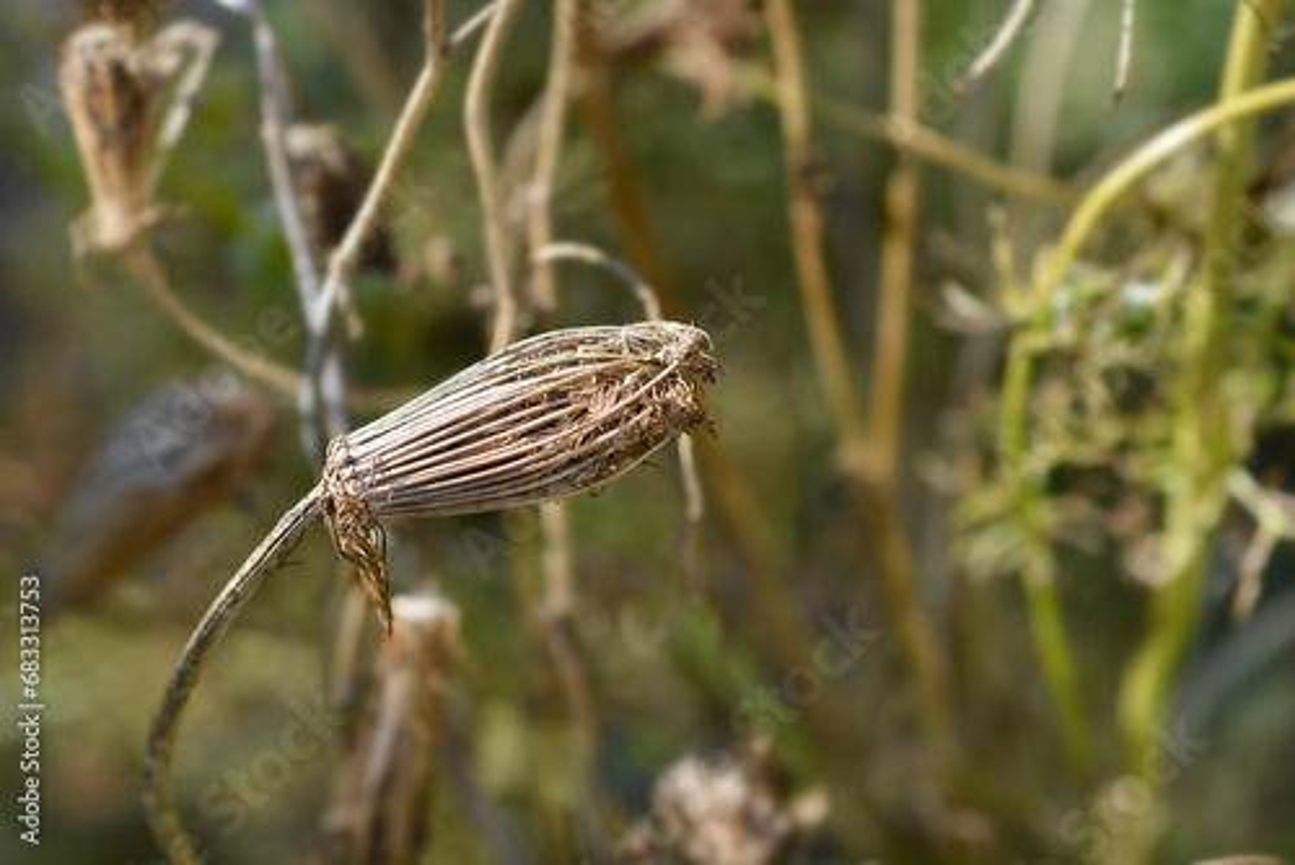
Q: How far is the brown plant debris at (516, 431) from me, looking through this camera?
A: 26.7 cm
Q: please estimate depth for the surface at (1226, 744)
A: 48.7 cm
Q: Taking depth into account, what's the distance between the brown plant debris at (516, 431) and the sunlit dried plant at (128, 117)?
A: 10.2 cm
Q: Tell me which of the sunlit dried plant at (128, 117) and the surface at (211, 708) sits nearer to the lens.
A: the sunlit dried plant at (128, 117)
